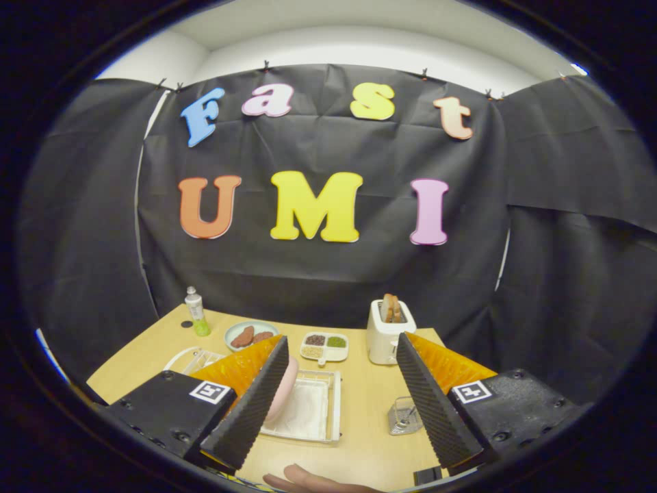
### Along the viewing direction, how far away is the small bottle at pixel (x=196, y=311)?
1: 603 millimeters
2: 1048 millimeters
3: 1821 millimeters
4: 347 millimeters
1

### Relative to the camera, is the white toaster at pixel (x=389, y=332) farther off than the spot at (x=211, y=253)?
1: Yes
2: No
2

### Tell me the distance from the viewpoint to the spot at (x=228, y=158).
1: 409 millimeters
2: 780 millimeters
2

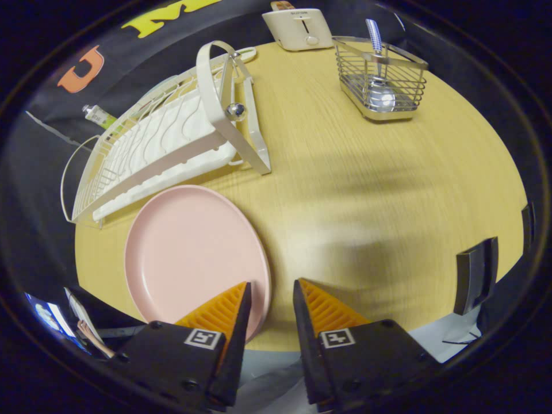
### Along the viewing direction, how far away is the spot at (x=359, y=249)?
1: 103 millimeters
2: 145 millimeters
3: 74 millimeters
2

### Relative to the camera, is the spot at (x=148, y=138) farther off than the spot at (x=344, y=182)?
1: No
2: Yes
2

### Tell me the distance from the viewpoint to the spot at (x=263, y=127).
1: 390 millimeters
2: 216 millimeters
2

